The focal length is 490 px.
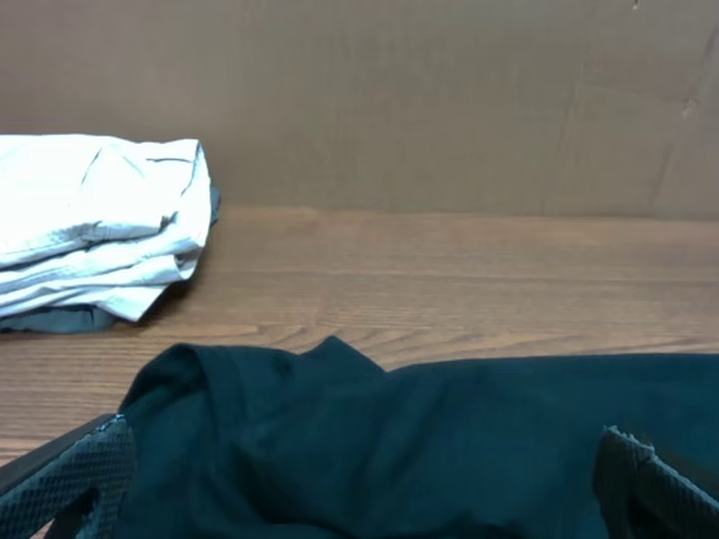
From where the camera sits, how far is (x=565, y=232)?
579 mm

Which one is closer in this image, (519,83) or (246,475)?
(246,475)

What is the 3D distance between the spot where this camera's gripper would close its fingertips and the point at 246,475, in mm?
163

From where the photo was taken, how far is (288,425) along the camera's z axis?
0.25 m

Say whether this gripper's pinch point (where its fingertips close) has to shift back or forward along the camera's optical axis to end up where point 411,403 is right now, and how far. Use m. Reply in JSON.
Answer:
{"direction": "forward", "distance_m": 0.165}

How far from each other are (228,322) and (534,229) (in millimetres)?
375

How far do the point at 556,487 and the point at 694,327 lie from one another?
26.1 cm

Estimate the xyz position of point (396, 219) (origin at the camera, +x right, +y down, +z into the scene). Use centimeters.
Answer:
(4.5, -6.1, 59.4)

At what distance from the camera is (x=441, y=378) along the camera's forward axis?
28.1 cm

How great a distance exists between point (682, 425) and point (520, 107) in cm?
37.8

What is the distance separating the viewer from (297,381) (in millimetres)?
271

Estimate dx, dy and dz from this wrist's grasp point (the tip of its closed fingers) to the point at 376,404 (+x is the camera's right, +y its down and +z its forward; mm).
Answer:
(9, 37, 161)

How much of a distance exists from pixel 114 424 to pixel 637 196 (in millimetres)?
668

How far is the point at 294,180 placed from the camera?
60.2 cm

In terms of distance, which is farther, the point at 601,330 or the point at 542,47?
the point at 542,47

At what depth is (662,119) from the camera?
22.09 inches

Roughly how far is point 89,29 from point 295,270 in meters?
0.34

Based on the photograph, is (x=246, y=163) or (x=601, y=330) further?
(x=246, y=163)

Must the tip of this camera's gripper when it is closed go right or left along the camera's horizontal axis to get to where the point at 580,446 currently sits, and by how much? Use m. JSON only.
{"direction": "right", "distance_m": 0.129}

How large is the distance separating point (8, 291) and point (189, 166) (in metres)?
0.21

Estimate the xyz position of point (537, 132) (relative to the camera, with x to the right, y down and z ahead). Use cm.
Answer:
(20.9, -16.1, 56.8)

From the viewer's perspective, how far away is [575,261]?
51.6 centimetres

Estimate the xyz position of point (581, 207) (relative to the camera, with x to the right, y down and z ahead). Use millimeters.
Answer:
(286, -80, 619)

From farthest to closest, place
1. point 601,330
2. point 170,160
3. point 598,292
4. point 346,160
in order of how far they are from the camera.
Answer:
point 346,160 → point 170,160 → point 598,292 → point 601,330

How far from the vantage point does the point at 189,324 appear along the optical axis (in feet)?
1.32

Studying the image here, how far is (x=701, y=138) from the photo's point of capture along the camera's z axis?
57.3 cm

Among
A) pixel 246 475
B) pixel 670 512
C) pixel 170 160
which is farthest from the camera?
pixel 170 160
